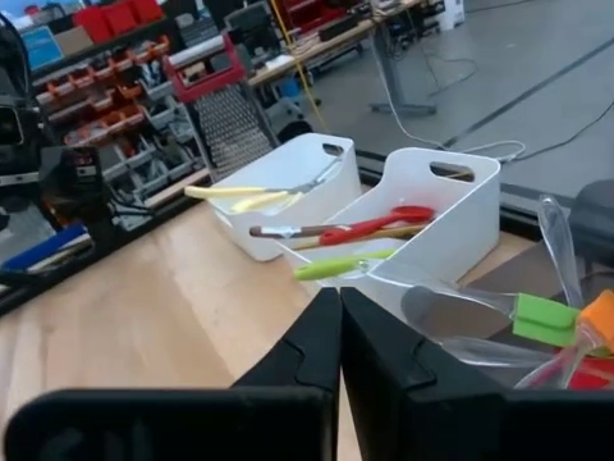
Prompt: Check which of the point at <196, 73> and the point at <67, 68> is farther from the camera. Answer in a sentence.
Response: The point at <67, 68> is further.

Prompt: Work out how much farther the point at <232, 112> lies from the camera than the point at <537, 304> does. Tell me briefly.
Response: 15.2 inches, approximately.

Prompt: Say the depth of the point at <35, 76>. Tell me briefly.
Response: About 75.7 inches.

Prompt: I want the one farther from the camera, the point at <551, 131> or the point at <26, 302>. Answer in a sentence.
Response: The point at <551, 131> lies farther out.

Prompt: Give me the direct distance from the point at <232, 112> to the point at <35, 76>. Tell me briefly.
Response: roughly 71.0 inches

